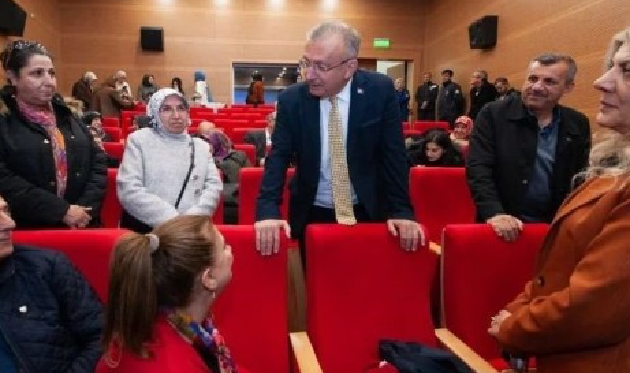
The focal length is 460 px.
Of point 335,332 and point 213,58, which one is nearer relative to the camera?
point 335,332

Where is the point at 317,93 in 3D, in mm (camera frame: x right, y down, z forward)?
(1, -341, 1737)

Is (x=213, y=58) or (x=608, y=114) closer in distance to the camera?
(x=608, y=114)

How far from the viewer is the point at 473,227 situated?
5.70 ft

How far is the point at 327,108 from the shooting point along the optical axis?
5.84ft

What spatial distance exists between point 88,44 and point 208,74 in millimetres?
2672

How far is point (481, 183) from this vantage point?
209 centimetres

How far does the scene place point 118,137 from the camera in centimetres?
505

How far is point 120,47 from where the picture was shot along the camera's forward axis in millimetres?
9983

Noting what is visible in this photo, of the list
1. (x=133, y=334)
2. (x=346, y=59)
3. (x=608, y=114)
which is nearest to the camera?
(x=133, y=334)

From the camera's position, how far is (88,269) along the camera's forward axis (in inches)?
54.1

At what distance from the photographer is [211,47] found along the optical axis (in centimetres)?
1046

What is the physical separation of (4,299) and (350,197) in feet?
3.79

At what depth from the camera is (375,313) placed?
1639 mm

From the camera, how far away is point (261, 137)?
4404 mm

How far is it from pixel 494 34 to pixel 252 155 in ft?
20.7

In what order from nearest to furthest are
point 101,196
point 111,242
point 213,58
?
point 111,242, point 101,196, point 213,58

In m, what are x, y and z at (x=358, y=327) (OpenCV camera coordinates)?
(0.14, 0.49, 1.62)

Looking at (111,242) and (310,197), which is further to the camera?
(310,197)

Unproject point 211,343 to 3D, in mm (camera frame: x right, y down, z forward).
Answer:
(-237, 355, 1018)

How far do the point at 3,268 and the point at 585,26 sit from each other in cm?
703

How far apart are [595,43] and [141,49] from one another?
27.6 ft

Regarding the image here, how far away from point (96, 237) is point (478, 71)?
332 inches
